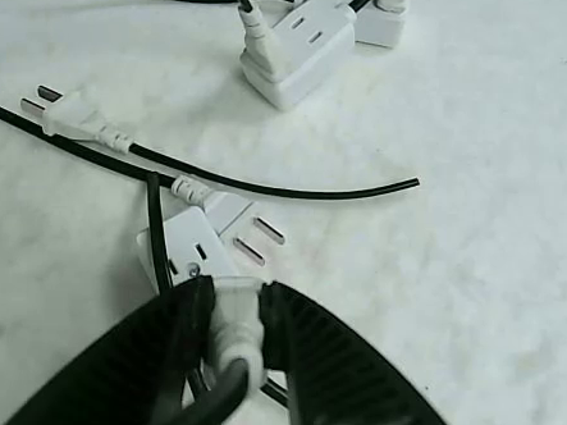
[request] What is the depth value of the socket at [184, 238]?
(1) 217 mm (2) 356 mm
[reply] (1)
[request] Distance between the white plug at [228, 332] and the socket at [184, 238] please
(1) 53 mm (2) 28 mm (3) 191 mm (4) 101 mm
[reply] (4)
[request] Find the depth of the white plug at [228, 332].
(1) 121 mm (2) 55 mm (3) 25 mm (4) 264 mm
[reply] (1)
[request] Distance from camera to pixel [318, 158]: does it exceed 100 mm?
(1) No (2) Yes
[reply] (2)
